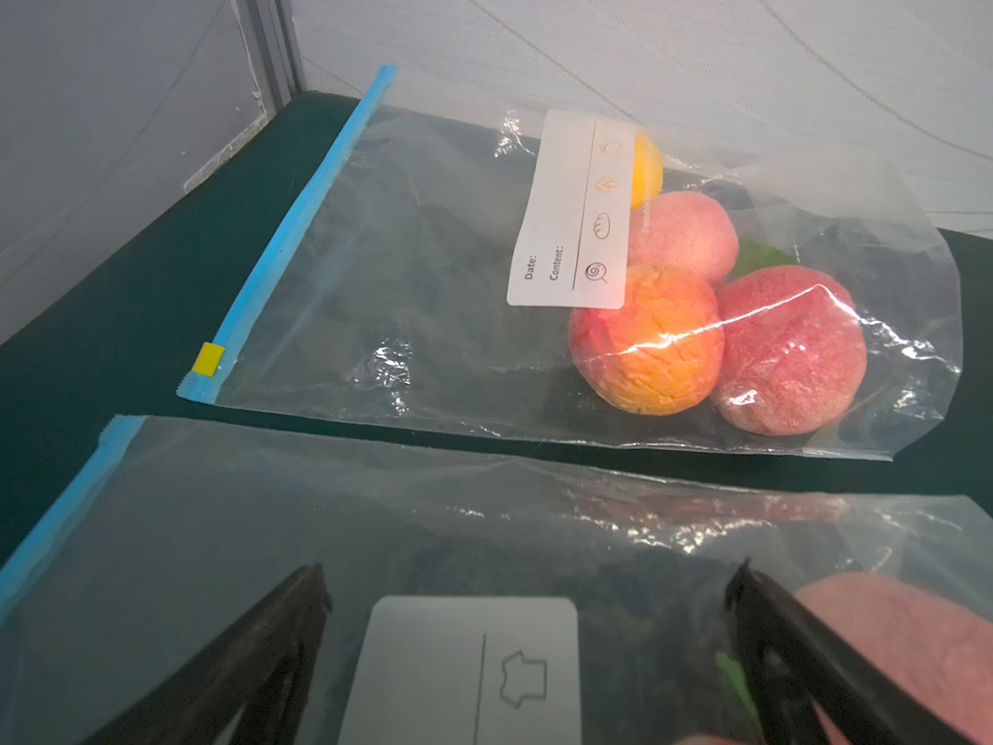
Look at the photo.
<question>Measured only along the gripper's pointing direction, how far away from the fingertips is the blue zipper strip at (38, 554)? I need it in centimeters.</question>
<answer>3 centimeters</answer>
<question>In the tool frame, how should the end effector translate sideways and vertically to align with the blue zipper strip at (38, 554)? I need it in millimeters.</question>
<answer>left by 163 millimeters / down by 28 millimeters</answer>
